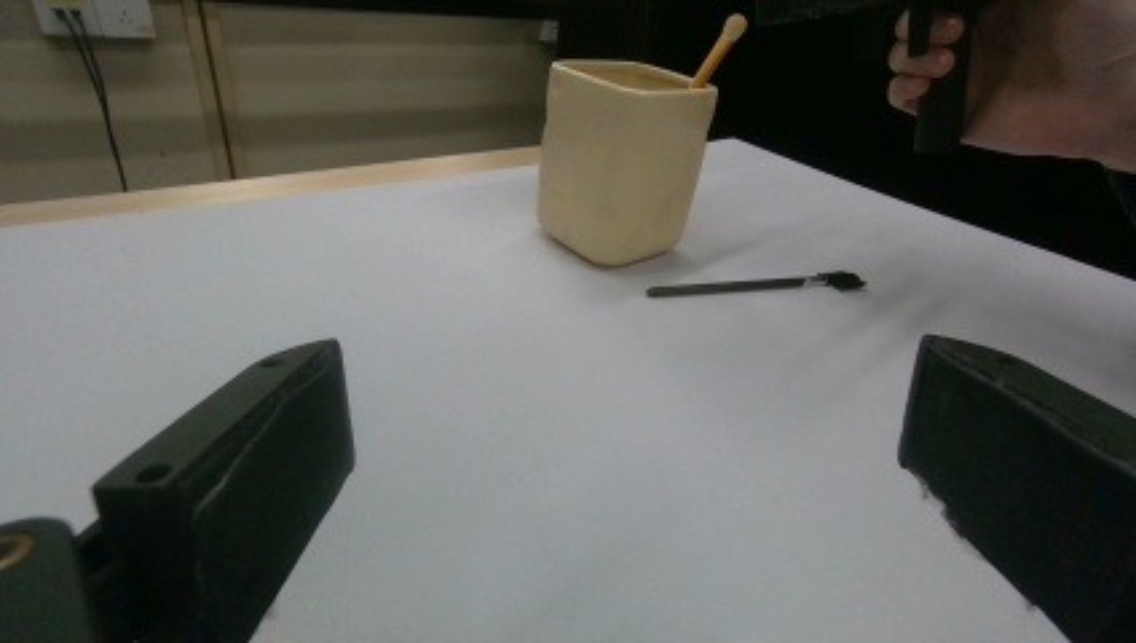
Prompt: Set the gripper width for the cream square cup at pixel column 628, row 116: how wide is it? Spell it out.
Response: ninety-nine millimetres

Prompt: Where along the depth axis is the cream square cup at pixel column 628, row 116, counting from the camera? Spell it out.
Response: three hundred sixteen millimetres

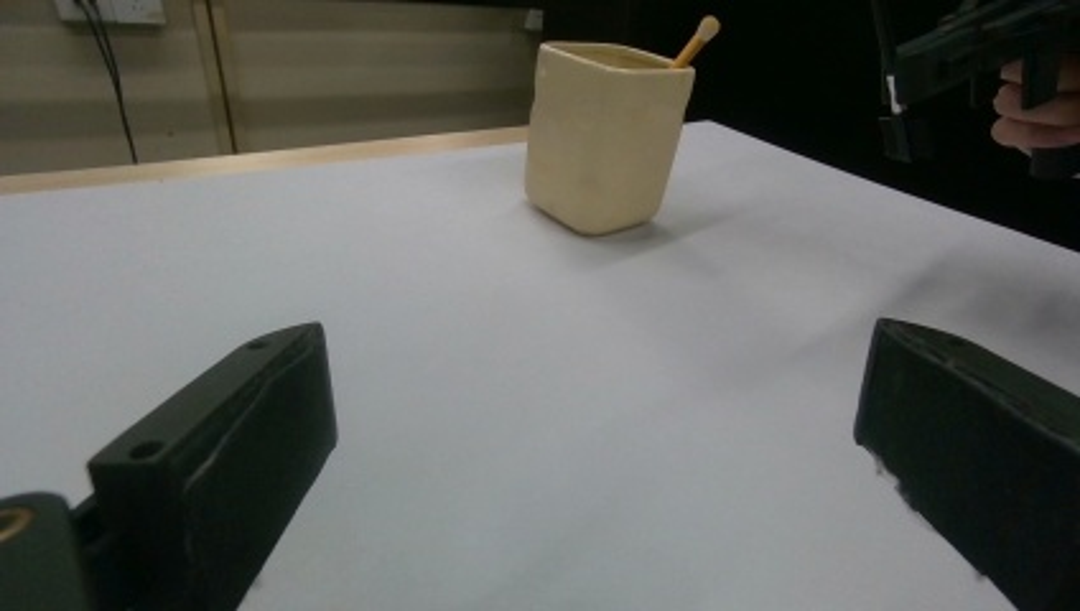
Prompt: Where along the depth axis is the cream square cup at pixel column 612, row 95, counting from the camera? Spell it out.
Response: three hundred twenty-three millimetres

